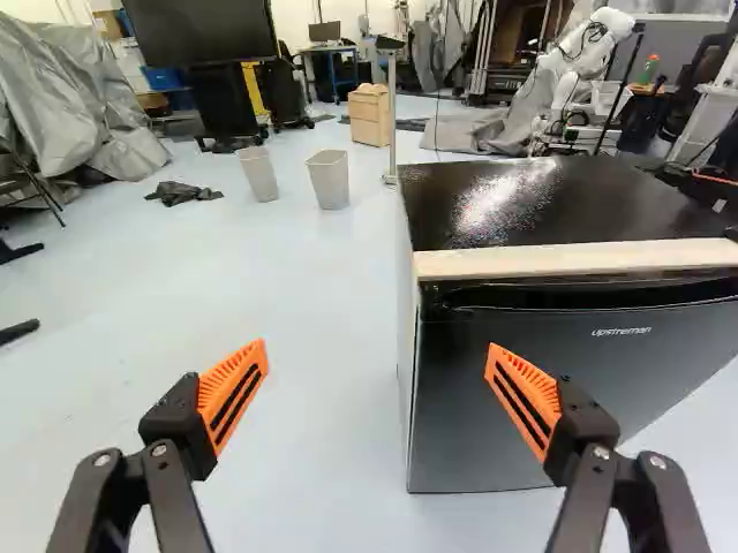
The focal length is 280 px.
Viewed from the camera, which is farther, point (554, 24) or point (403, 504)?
point (554, 24)

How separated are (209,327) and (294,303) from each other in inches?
16.65

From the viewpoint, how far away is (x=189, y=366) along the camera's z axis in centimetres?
119.5

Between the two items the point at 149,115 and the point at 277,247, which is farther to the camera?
the point at 149,115

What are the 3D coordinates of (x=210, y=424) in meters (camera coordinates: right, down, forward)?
(-0.073, 0.058, 0.117)

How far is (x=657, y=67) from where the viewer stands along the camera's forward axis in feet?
7.298

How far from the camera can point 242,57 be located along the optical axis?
305.7cm

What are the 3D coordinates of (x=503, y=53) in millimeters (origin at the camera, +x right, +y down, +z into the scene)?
(2010, -3866, 4420)

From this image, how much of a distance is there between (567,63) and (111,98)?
446.8cm

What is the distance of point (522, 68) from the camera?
442.9 cm

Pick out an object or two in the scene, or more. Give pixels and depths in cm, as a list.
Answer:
- fridge (475, 421): 48.7 cm

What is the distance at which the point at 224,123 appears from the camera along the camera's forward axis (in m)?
3.828

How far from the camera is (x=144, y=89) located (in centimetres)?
419.4

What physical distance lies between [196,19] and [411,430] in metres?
4.453

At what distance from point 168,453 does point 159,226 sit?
284.4 centimetres

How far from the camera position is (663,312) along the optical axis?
307mm

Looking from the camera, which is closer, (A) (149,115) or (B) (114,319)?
(B) (114,319)

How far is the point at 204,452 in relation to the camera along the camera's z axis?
0.115 meters
